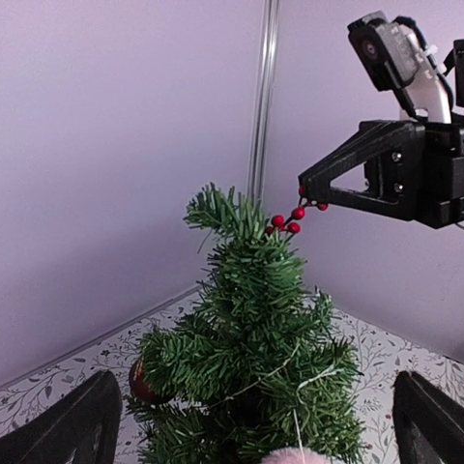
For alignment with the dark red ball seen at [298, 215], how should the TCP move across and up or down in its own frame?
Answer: right 1 inch; up 0 inches
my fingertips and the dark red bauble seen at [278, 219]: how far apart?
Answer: 5 inches
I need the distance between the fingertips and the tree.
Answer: 5 inches
